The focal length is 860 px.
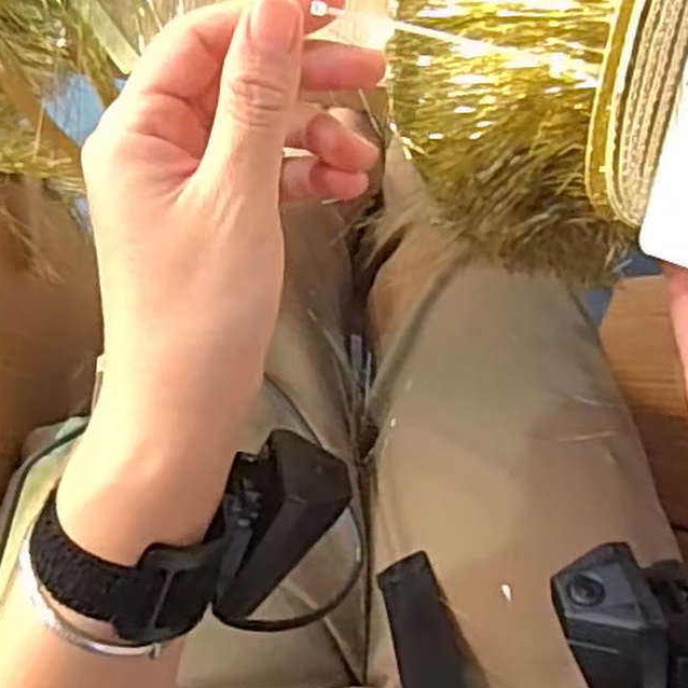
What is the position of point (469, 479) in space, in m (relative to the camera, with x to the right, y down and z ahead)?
(0.071, 0.076, 0.534)

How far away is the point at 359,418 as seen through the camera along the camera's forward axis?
0.602 m

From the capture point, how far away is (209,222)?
0.772ft

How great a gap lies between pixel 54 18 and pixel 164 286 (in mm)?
187

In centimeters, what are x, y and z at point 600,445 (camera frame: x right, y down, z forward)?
(15.1, 5.8, 55.3)

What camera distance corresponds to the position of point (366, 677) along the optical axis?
509mm

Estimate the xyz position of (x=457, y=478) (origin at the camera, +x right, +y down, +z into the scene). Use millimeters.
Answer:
(64, 76, 535)

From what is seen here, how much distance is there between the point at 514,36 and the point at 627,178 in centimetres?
7.0

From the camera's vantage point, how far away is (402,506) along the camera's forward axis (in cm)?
53.7

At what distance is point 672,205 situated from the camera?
0.249 m

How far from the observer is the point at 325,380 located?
59.1cm

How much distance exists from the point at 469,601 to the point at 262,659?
115 millimetres

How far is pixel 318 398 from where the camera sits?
57.6cm

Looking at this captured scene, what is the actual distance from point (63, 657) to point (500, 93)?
237 millimetres

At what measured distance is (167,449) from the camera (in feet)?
0.808

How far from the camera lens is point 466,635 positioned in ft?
1.612
